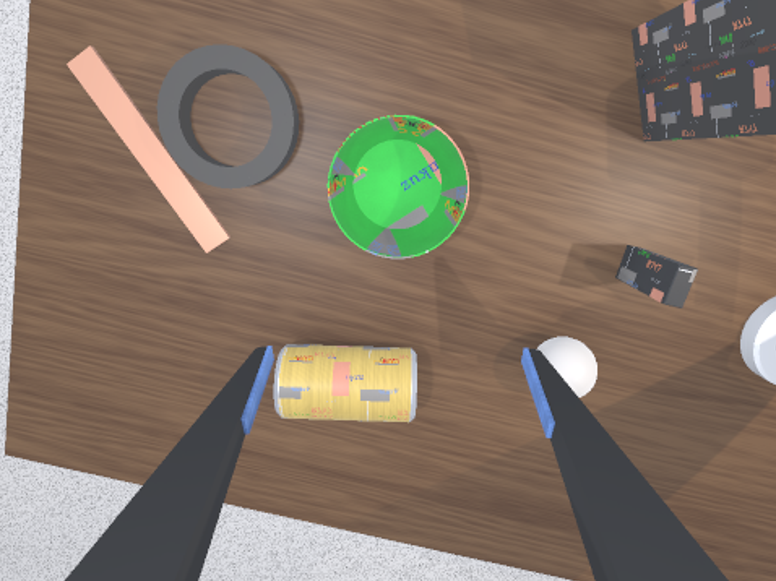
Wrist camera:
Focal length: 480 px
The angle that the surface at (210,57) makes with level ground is 0°.
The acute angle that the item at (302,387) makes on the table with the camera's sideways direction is 2°.
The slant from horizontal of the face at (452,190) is 71°.
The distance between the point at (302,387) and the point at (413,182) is 20.0 centimetres.
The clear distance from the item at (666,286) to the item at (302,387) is 19.5 centimetres.
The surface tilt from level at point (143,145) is 0°.
